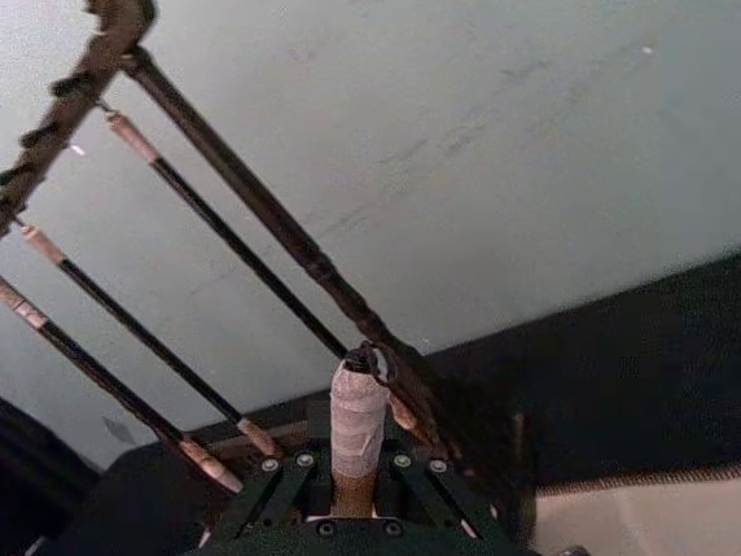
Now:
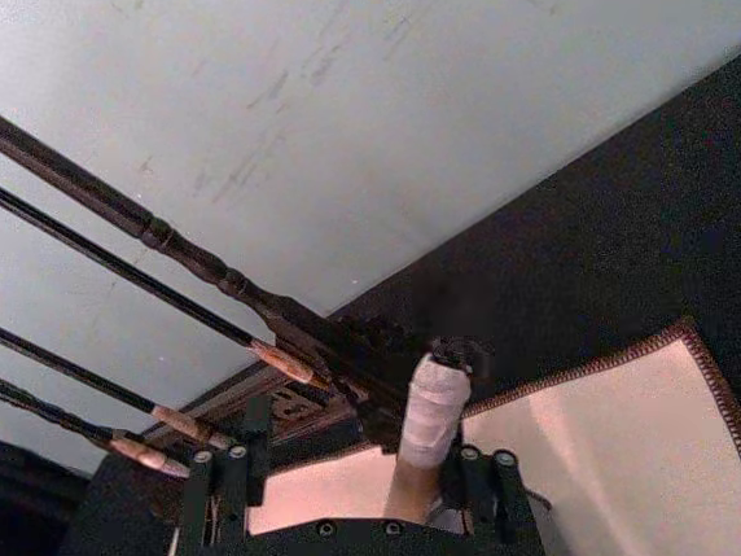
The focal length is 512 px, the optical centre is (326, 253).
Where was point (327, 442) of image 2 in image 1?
hidden
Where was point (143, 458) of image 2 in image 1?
[205, 464]
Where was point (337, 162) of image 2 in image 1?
[445, 227]
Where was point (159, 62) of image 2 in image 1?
[311, 108]
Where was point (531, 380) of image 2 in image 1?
[617, 474]
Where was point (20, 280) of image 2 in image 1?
[107, 269]
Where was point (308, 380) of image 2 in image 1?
[411, 427]
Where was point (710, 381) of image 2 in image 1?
out of view
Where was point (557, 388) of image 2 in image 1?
[647, 488]
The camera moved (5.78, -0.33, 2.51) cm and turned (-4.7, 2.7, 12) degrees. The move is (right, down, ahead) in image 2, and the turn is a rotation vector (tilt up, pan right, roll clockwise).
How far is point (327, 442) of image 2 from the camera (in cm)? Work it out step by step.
Same point in image 1: hidden, so can't triangulate
Depth by eye ~ 38.4 cm
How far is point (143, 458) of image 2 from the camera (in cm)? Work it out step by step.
Same point in image 1: (205, 464)
Lens distortion: small
Corrected for the turn = (205, 464) rotated by (4.7, -2.7, -12) degrees = (225, 441)
Shift in x = 225 - 143 = 82 px
Pixels from centre = 225 - 326 = -101 px
Depth = (focal length * move right - pixels from centre * move ahead) / shift = (512 * 5.78 - (-101) * 2.51) / 82 = (2959.36 - (-253.51)) / 82 = 3212.87 / 82 = 39.2 cm
